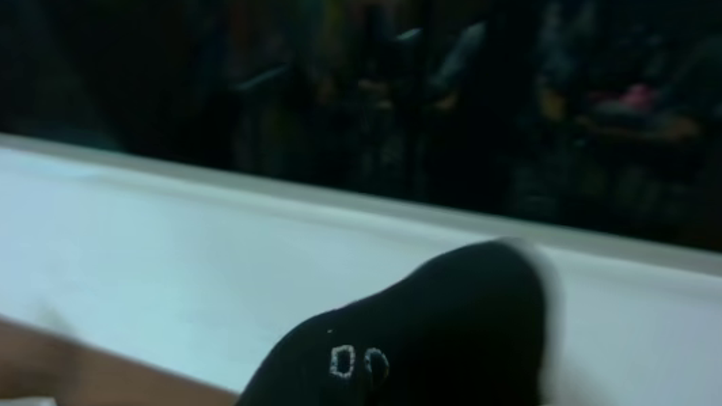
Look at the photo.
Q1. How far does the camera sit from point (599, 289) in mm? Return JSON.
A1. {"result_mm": 456}

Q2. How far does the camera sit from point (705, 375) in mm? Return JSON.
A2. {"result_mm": 460}

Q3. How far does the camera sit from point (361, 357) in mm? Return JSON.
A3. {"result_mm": 83}

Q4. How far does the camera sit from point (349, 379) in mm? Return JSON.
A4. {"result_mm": 75}

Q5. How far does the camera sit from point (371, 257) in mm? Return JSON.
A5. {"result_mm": 522}

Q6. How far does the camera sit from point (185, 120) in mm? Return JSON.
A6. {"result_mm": 575}

